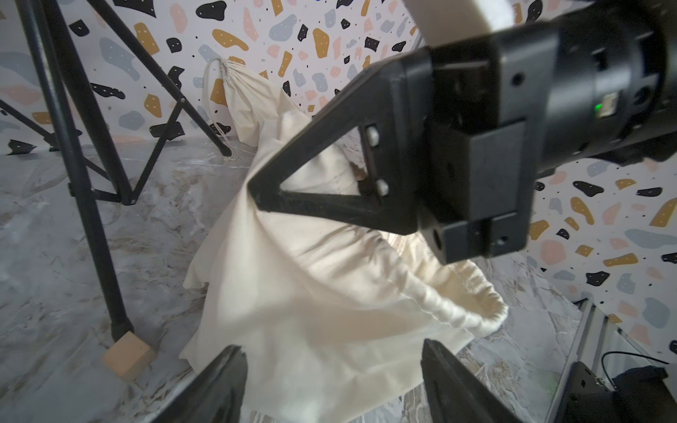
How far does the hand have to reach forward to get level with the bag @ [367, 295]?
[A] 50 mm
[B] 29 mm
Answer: [B] 29 mm
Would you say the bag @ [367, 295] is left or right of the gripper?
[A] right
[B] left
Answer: [A] right
